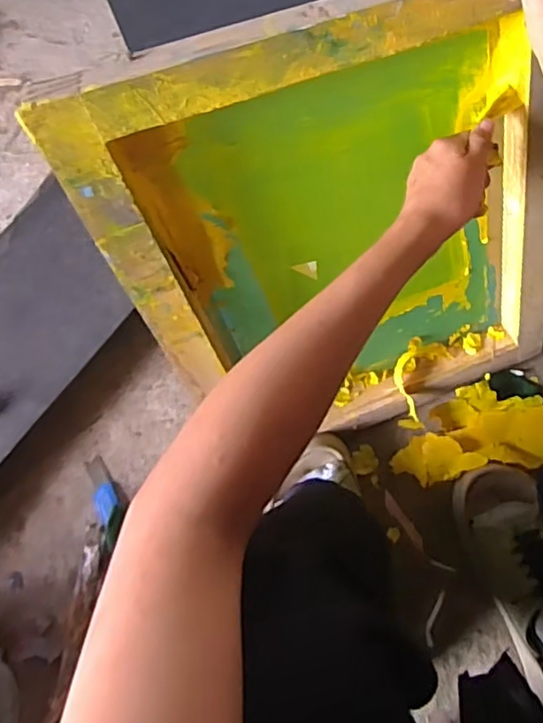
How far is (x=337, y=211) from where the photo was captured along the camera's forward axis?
48.3cm

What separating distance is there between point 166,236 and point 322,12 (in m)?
0.21

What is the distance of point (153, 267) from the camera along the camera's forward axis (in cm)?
44.1

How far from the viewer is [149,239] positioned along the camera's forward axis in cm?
41.9

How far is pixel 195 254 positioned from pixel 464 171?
23.2cm

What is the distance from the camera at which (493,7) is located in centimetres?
32.6

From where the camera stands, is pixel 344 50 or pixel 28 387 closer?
pixel 344 50

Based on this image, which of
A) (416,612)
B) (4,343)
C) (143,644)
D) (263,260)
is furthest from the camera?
(4,343)

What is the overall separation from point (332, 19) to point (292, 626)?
15.23 inches

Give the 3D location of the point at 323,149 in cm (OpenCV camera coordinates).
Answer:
(4.0, -16.9, 43.0)

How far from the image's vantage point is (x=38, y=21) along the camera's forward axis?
87.6 centimetres

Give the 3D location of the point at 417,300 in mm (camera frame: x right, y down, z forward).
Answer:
(156, -67, 600)

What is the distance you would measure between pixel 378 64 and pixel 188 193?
174 millimetres

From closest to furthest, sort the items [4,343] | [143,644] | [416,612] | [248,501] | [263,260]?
[143,644] → [248,501] → [263,260] → [416,612] → [4,343]

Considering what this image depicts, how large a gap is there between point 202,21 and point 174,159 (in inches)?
10.14

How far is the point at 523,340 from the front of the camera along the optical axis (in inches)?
25.42

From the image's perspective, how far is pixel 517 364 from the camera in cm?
67.9

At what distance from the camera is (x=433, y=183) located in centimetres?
35.9

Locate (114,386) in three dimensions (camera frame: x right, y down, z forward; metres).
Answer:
(-0.185, 0.016, 0.775)

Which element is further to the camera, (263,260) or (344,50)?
(263,260)

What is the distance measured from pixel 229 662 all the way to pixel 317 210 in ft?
1.08

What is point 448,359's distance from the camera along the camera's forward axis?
26.32 inches
